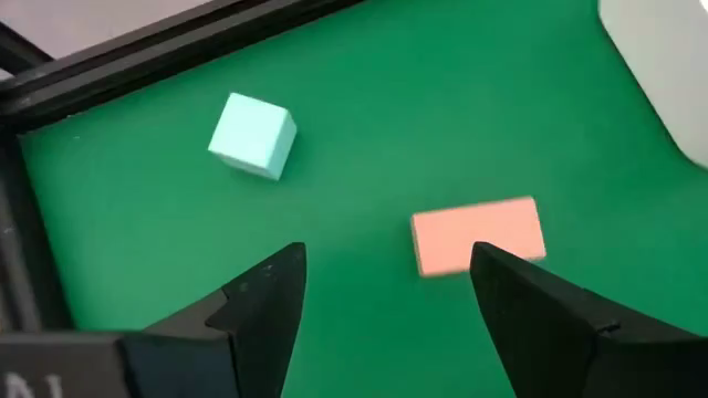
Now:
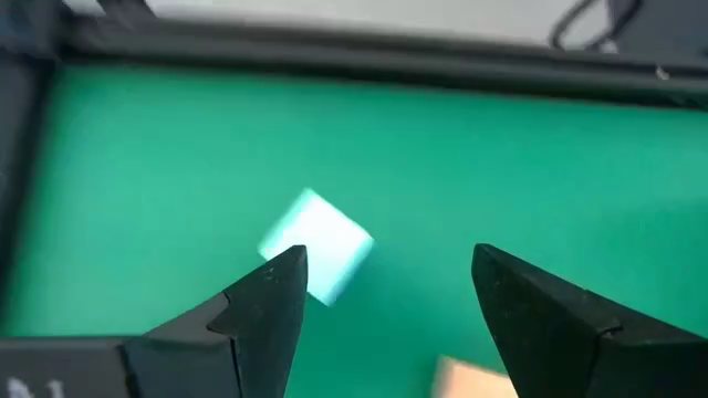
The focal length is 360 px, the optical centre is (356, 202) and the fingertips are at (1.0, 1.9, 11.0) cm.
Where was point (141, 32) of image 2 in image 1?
[59, 79]
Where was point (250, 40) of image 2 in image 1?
[151, 45]
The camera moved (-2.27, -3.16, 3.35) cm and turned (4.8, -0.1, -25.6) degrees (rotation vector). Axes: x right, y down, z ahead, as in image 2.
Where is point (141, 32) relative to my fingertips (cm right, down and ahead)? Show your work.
Match in image 1: (59, 79)
Lens distortion: small
Without the rotation = (59, 79) rotated by (-4.8, 0.1, 25.6) degrees = (144, 1)
Disparity in y = 1 − 32 = -31 px
Pixels from centre = 1 − 202 = -201 px
Depth = (focal length × move down − pixels from centre × move ahead) / disparity = (360 × (-3.16) − (-201) × 3.35) / (-31) = (-1137.6 − (-673.35)) / (-31) = -464.25 / (-31) = 15.0 cm
Right of the camera ≈ -9.1 cm
Down from the camera ≈ -7.2 cm
Offset = (right, down, depth) − fingertips = (-9.1, -7.2, 15.0) − (1.0, 1.9, 11.0) = (-10.1, -9.1, 4.0) cm
Would the fingertips close on that exact spot? no
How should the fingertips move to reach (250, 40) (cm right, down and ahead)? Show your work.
Match in image 1: (151, 45)
Lens distortion: small
Without the rotation = (151, 45) rotated by (-4.8, 0.1, 25.6) degrees = (238, 10)
Disparity in y = 10 − 40 = -30 px
Pixels from centre = 10 − 202 = -192 px
Depth = (focal length × move down − pixels from centre × move ahead) / disparity = (360 × (-3.16) − (-192) × 3.35) / (-30) = (-1137.6 − (-643.2)) / (-30) = -494.4 / (-30) = 16.5 cm
Right of the camera ≈ -5.0 cm
Down from the camera ≈ -7.6 cm
Offset = (right, down, depth) − fingertips = (-5.0, -7.6, 16.5) − (1.0, 1.9, 11.0) = (-6.0, -9.5, 5.5) cm
Would the fingertips close on that exact spot? no
